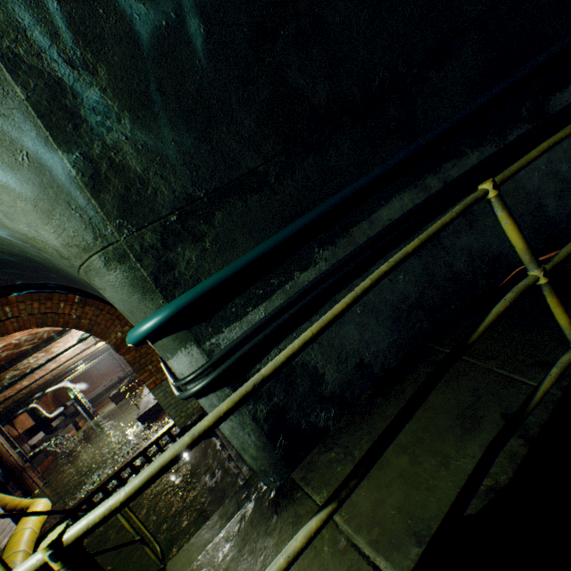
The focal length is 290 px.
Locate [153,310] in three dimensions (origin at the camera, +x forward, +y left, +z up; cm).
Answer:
(210, 97, -18)

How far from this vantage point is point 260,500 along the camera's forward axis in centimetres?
229

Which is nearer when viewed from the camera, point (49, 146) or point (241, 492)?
point (49, 146)

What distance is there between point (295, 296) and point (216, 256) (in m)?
0.75

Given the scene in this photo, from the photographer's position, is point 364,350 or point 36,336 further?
point 36,336

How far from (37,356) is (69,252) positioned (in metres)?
14.6

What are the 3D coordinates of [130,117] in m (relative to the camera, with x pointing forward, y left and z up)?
(1.90, 1.03, 1.12)

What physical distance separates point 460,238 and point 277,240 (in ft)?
6.34

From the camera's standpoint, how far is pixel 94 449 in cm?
3334

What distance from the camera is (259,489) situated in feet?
7.91

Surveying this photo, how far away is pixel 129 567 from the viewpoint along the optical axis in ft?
13.7

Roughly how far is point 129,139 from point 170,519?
17.2ft

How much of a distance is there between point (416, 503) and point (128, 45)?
3160 millimetres

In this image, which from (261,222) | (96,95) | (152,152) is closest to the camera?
(96,95)

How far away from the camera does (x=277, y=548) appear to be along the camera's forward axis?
5.97 ft

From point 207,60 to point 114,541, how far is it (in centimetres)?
731

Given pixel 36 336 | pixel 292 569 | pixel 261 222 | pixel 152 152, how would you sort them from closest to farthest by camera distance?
pixel 292 569
pixel 152 152
pixel 261 222
pixel 36 336

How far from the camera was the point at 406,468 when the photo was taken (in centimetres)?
176

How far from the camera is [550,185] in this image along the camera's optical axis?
279 cm

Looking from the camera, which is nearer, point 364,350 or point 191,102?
point 191,102

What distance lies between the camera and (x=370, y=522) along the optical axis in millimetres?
1609

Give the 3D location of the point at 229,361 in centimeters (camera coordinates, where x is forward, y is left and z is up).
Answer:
(219, 43, -58)

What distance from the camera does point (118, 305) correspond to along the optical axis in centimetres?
212
